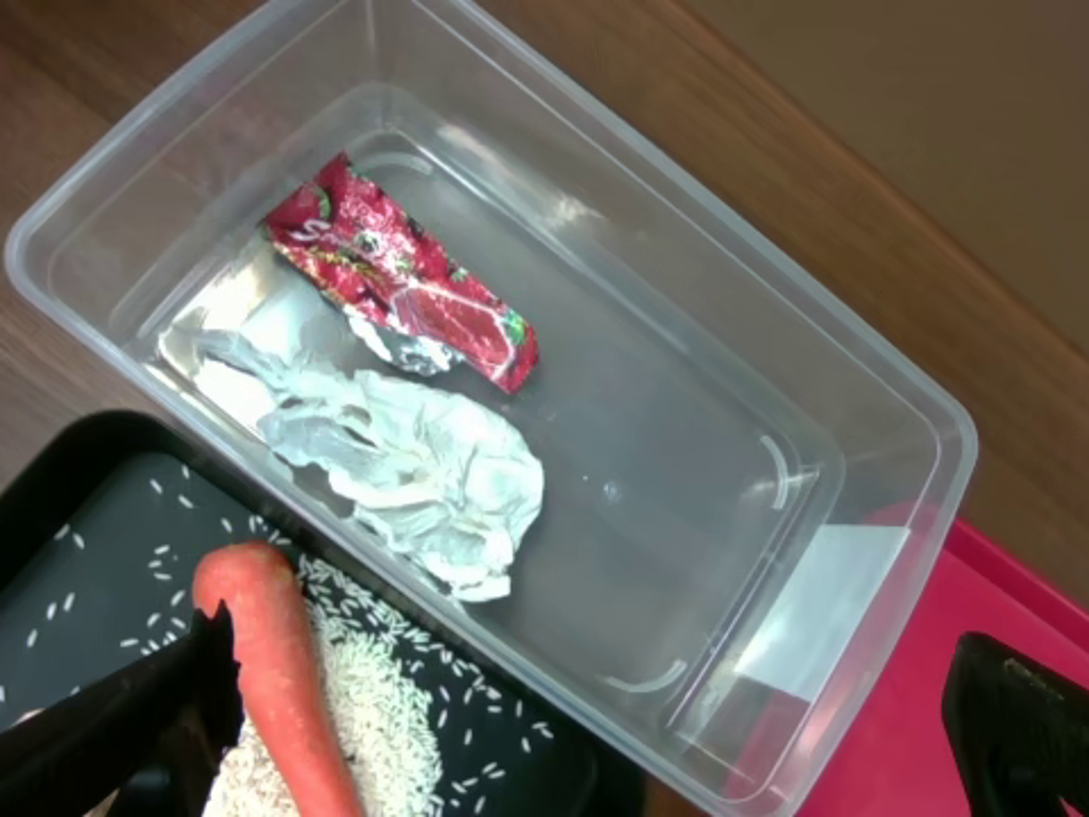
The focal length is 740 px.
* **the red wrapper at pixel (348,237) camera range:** 13.5 in
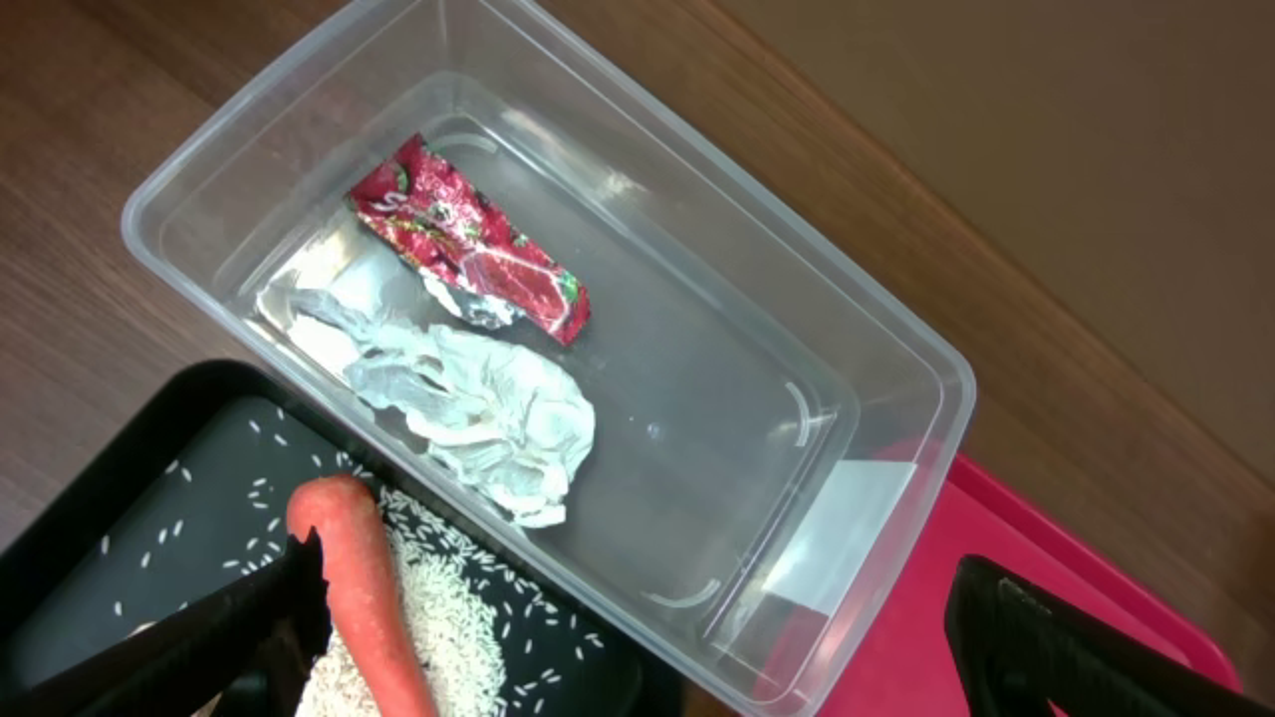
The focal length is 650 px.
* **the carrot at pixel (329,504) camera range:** 11.1 in
